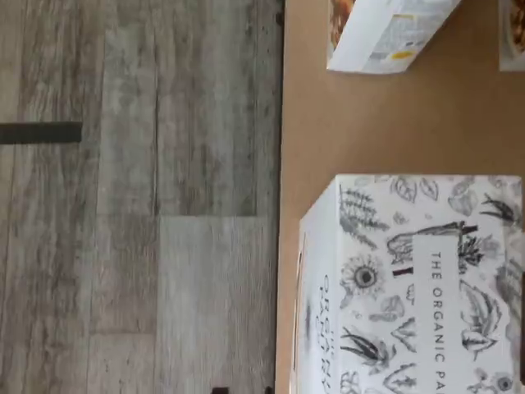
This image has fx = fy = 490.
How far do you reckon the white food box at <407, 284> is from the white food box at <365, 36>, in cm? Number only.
19.1
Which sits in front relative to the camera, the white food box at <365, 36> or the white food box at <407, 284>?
white food box at <407, 284>
